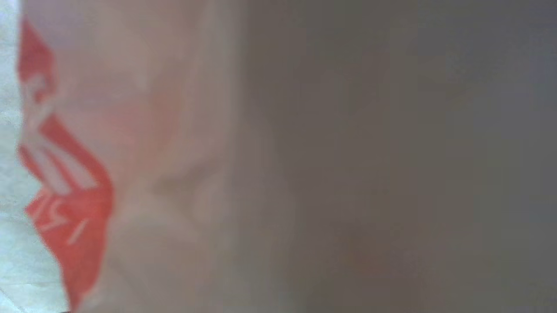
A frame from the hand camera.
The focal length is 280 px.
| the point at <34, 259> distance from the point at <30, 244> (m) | 0.051 |
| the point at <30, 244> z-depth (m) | 0.487 |
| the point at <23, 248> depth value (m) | 0.492 |
